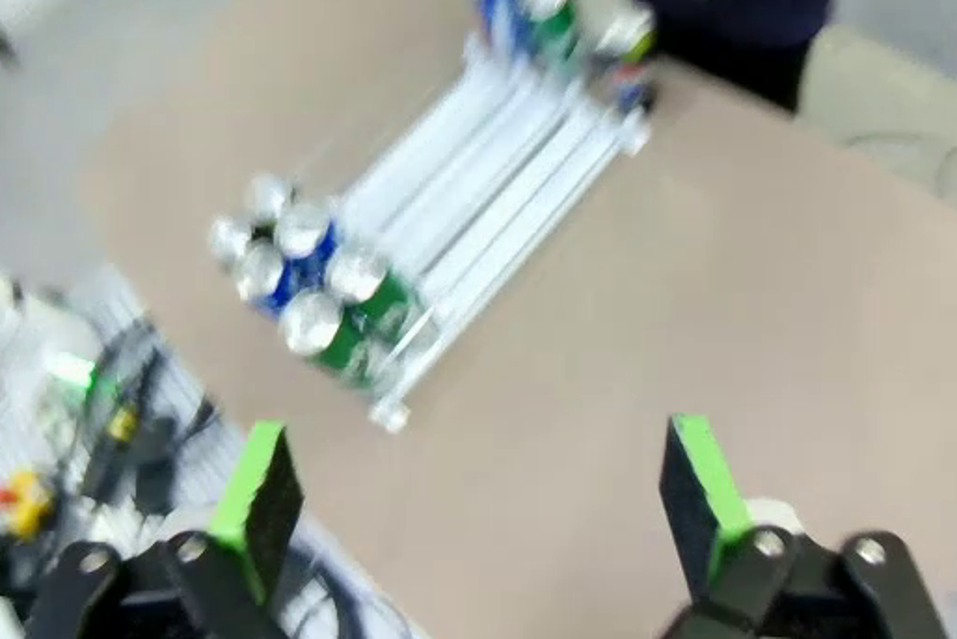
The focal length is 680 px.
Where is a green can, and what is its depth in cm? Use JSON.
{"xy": [378, 304], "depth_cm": 51.4}
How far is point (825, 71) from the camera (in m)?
1.713
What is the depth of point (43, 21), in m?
3.166
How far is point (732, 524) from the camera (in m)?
0.092
